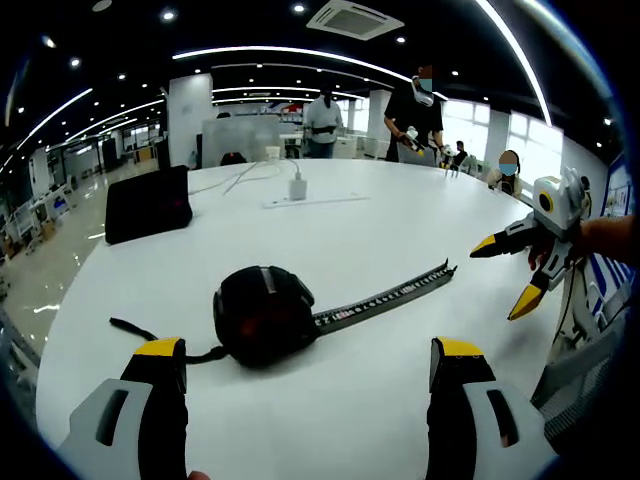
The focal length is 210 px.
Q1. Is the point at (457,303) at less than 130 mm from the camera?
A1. no

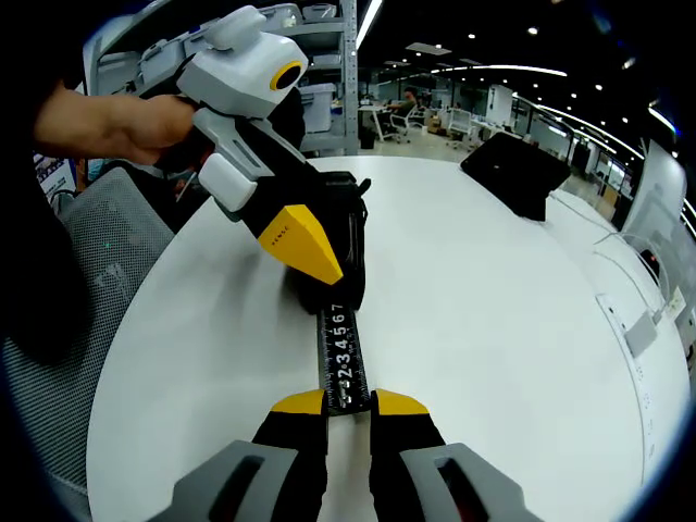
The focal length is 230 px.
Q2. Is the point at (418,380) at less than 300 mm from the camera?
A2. yes

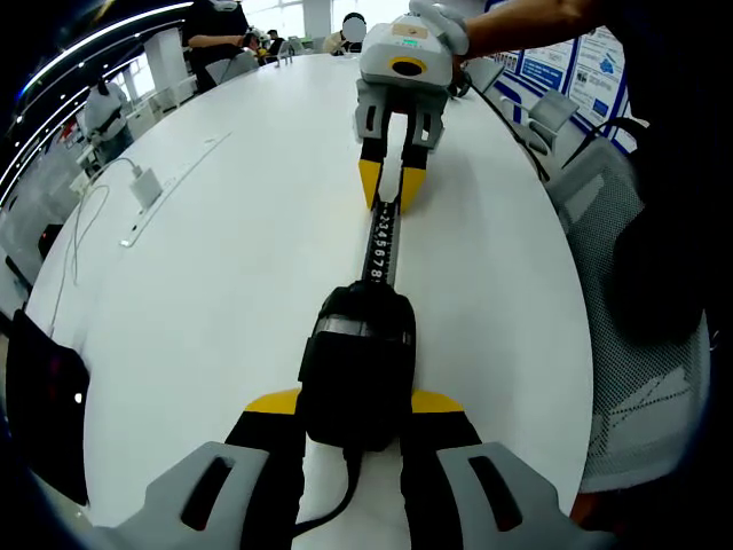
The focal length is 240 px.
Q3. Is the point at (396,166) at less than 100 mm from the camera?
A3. no

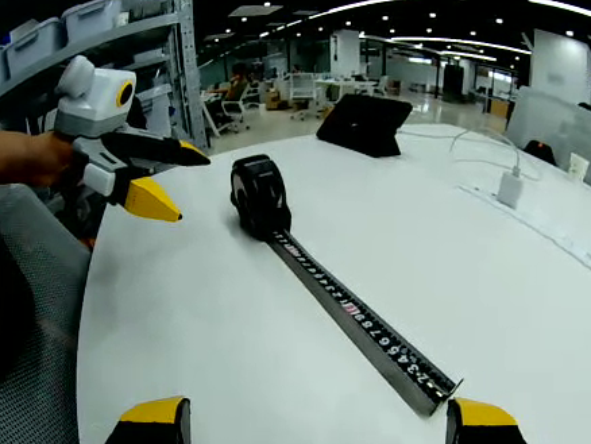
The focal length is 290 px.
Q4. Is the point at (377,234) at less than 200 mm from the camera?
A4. no

